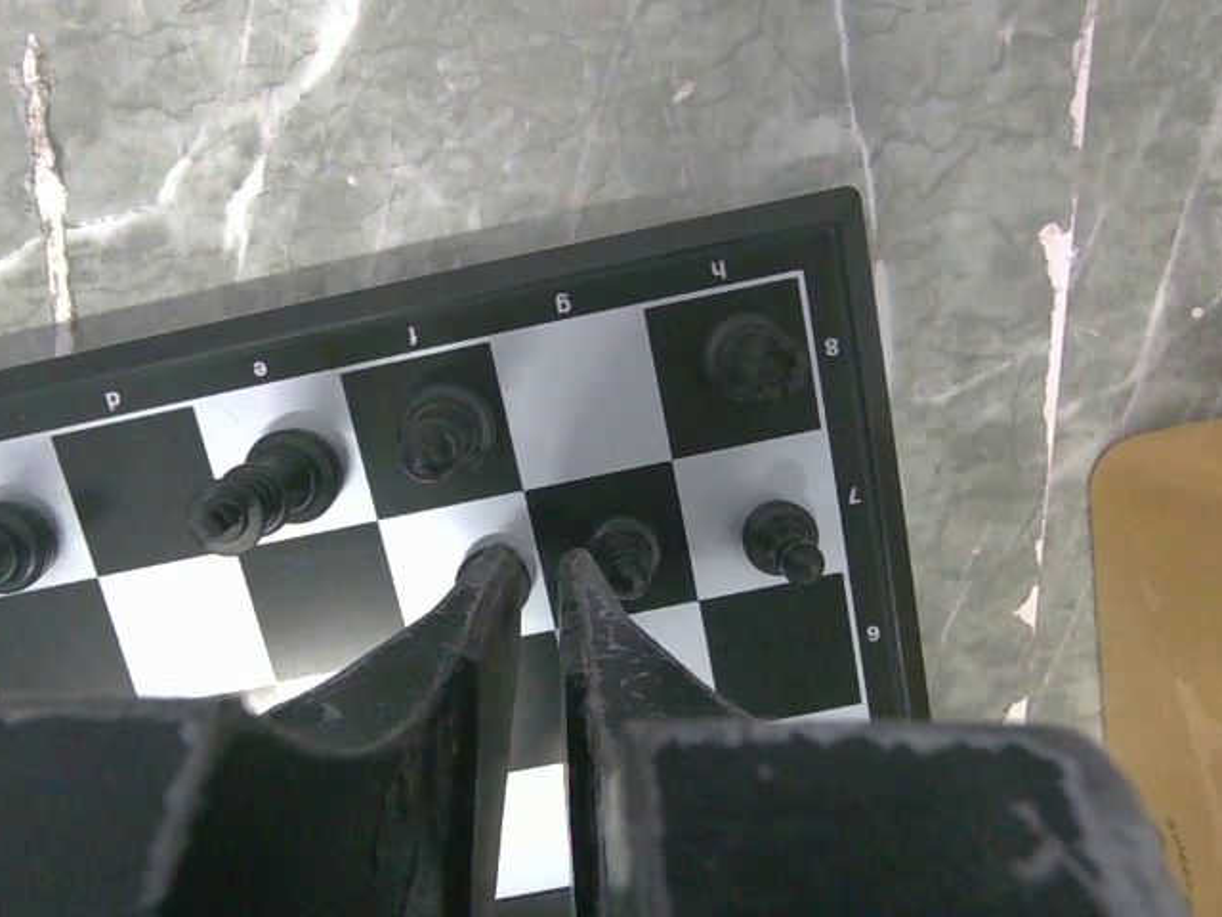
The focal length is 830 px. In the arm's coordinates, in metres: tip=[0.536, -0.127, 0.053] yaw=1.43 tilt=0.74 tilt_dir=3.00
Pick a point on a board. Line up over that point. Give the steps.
Board: pixel (94, 434)
Where the gripper would land: (543, 527)
Gap right in the image ≈ -0.095 m
Gap up in the image ≈ 0.019 m
Image right, in the arm's axes = (cos(yaw), sin(yaw)) = (cos(1.43), sin(1.43)) = (0.140, 0.990)
Image up, in the arm's axes = (-sin(yaw), cos(yaw)) = (-0.990, 0.140)
Move = gap right · image right + gap up · image up = -0.095 · (0.140, 0.990) + 0.019 · (-0.990, 0.140) = (-0.032, -0.091) m
New position = tip + move = (0.536, -0.127) + (-0.032, -0.091) = (0.504, -0.218) m
Distance to move = √((-0.032)² + (-0.091)²) = 0.096 m
Lined up before the move (within 0.02 m)? 0.096 ≥ 0.02, so no
